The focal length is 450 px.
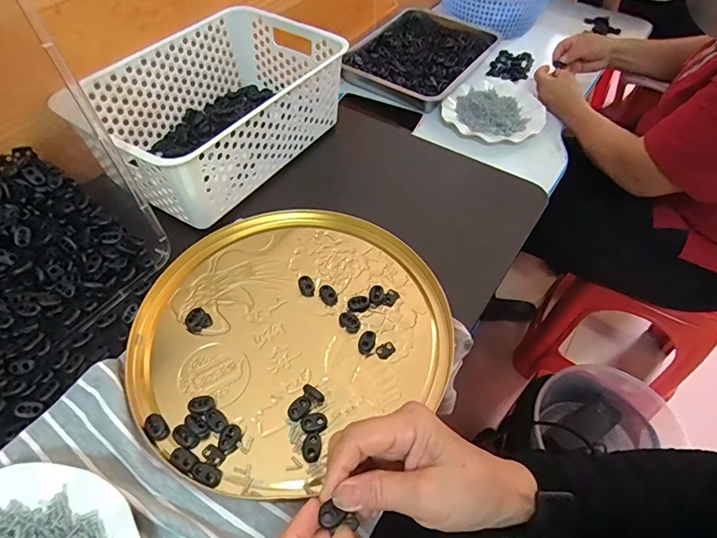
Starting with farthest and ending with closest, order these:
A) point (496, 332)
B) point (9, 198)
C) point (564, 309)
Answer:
point (496, 332) → point (564, 309) → point (9, 198)

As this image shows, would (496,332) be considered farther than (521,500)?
Yes

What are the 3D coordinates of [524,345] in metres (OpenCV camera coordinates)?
(0.408, 0.187, 1.108)

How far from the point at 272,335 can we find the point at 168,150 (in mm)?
326

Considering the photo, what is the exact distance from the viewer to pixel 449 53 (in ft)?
3.100

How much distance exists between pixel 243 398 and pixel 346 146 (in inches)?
16.01

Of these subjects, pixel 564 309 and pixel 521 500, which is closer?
pixel 521 500

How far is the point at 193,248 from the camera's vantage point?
485mm

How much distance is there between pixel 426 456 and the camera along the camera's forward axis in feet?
0.922

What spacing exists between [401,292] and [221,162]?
0.239 m

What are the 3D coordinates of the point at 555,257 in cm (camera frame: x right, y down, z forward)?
(41.8, -2.4, 95.9)

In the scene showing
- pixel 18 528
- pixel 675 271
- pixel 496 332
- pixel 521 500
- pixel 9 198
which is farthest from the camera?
pixel 496 332

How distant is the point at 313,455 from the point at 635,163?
63.1 cm

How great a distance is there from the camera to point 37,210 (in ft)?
1.506

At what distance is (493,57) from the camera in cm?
99.8

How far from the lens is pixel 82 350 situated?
0.426m

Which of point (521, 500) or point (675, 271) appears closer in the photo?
point (521, 500)

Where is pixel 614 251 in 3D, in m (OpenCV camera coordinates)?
(0.479, -0.032, 0.845)

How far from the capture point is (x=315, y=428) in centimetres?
37.9

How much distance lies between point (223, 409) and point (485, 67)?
2.970 feet

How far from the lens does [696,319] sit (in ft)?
2.834

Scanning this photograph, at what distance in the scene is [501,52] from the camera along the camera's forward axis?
1.018m

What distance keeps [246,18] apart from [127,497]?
61.1cm
